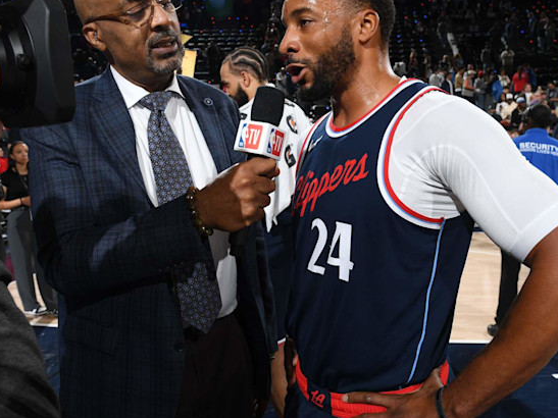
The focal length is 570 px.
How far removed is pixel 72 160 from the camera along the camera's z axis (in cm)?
151

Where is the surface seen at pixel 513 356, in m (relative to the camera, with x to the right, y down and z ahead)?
(0.48, 0.30, 1.17)

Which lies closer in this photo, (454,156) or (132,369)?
(454,156)

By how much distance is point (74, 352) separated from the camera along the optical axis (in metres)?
1.53

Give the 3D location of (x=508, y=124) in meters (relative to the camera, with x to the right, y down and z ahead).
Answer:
(4.16, -1.53, 10.29)

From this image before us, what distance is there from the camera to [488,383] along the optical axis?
120 centimetres

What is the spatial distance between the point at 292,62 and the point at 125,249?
2.33 feet

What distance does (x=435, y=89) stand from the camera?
1.45 meters

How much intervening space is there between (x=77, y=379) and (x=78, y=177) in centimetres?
53

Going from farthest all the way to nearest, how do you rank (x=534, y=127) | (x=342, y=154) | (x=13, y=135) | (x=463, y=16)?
(x=463, y=16), (x=13, y=135), (x=534, y=127), (x=342, y=154)

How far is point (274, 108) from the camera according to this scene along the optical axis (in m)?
1.36

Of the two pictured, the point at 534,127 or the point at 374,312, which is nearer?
the point at 374,312

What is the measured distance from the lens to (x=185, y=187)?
1615mm

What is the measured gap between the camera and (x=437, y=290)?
1366mm

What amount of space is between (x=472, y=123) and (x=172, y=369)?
95 centimetres

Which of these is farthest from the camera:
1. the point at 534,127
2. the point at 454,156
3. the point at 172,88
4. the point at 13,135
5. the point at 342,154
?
the point at 13,135

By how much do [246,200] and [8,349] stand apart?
65cm

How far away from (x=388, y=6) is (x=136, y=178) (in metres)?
0.88

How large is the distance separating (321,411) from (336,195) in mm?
542

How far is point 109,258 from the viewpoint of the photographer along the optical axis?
4.45ft

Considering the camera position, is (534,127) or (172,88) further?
(534,127)

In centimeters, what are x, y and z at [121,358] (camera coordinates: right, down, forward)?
(-40, 38, 149)

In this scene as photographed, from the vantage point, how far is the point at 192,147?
5.71 feet
